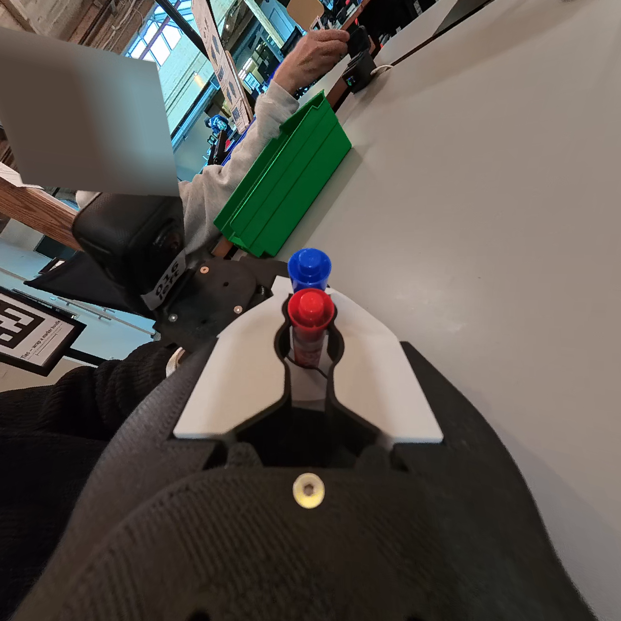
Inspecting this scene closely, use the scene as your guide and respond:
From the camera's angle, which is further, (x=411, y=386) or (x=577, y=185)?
(x=577, y=185)

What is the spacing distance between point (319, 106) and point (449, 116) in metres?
0.224

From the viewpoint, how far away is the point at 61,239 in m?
1.470

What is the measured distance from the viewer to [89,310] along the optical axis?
4.084m

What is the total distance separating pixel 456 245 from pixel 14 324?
3.337 ft

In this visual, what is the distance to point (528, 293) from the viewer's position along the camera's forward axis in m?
0.161

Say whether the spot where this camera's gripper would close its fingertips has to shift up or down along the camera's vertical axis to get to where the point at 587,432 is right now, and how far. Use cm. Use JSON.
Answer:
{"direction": "down", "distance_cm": 6.2}

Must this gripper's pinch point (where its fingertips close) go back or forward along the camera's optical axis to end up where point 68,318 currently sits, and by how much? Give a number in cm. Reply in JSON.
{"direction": "forward", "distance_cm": 67.1}

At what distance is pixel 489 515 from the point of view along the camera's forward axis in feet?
0.167

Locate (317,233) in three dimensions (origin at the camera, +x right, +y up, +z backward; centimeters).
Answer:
(1.2, 12.5, -42.1)

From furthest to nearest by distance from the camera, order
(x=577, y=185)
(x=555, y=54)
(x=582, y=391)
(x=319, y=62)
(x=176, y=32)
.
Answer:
1. (x=176, y=32)
2. (x=319, y=62)
3. (x=555, y=54)
4. (x=577, y=185)
5. (x=582, y=391)

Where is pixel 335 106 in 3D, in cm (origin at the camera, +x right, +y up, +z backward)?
(7.4, 60.3, -76.9)

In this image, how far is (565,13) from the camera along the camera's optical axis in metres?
0.264

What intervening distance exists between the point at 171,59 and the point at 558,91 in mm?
7006

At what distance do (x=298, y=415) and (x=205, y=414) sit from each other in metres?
0.163

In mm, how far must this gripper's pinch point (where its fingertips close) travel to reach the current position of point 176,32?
7175

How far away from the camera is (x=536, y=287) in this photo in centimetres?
16.0

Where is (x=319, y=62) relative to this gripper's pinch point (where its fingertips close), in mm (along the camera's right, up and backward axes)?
(19, 509, -397)

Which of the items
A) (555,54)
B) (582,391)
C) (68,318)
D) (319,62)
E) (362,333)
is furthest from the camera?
(68,318)

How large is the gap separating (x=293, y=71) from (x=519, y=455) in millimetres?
724

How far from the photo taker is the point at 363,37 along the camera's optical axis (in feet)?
1.947

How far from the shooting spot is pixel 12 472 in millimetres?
213

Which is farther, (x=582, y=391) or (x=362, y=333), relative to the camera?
(x=582, y=391)

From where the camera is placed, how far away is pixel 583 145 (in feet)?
0.600

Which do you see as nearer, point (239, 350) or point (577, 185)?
point (239, 350)

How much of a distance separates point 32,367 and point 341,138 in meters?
0.884

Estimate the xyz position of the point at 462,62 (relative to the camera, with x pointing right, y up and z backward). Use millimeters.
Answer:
(212, 346, -364)
